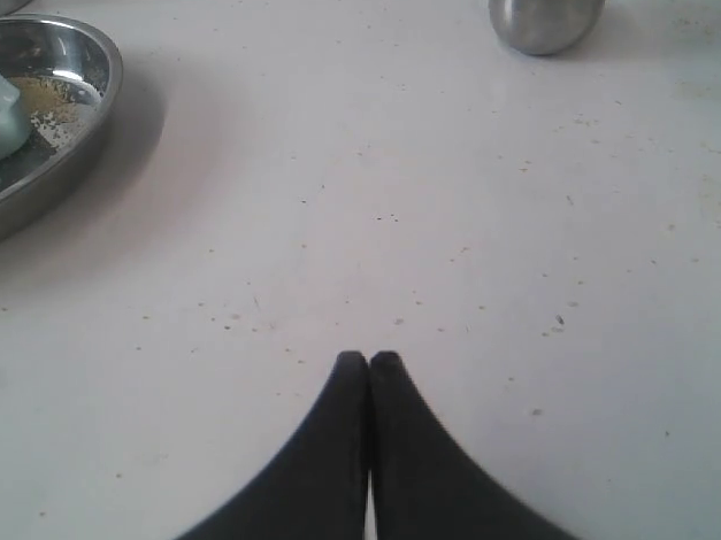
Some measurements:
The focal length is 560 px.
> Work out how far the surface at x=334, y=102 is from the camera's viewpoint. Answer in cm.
37.9 cm
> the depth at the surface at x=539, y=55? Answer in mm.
396 mm
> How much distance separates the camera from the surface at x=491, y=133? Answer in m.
0.346 m
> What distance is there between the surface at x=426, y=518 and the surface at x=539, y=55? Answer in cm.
39.5 cm
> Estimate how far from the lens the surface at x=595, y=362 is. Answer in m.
0.245 m
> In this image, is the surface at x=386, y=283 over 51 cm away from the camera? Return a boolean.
false
